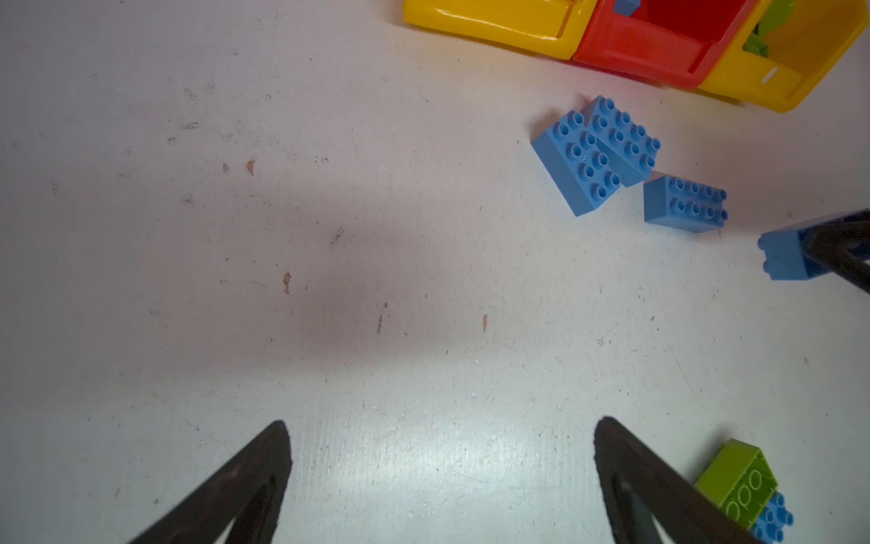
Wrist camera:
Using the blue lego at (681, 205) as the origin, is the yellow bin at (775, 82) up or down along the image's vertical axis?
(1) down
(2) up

(2) up

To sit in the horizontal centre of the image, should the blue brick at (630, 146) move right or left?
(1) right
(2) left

(2) left

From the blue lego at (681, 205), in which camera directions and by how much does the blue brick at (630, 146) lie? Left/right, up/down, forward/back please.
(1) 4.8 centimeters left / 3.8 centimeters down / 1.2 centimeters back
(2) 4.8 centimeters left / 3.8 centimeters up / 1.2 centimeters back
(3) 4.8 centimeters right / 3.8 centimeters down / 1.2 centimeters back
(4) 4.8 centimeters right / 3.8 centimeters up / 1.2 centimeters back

(2) 4.8 centimeters left / 3.8 centimeters up / 1.2 centimeters back

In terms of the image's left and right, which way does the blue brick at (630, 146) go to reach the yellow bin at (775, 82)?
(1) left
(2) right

(2) right

